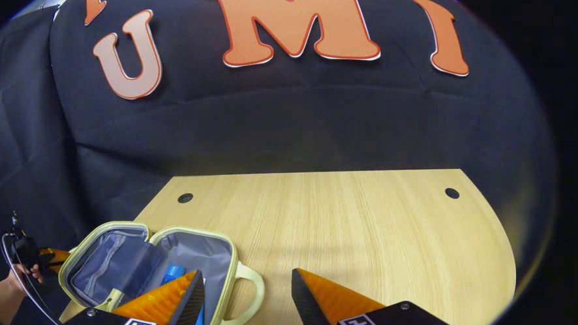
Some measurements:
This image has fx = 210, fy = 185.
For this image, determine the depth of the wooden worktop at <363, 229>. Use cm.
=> It's roughly 44.5 centimetres from the lens.
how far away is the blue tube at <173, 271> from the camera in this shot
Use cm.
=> That's 30.6 centimetres.
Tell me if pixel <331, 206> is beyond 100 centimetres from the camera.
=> Nope.
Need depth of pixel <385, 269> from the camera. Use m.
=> Maybe 0.340 metres.
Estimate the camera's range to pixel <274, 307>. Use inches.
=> I'd estimate 11.1 inches.
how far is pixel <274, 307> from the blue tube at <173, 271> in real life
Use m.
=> I get 0.212 metres.
